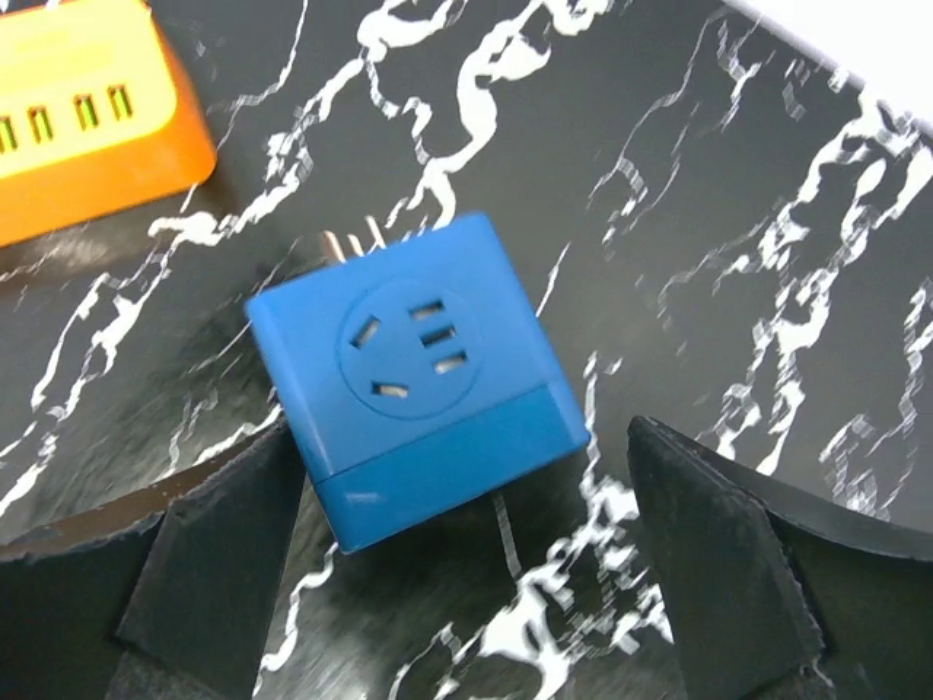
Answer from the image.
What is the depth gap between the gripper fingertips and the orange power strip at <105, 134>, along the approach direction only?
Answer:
6.8 cm
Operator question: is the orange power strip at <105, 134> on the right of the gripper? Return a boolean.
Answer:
False
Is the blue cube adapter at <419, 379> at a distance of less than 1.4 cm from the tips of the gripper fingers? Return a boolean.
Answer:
False
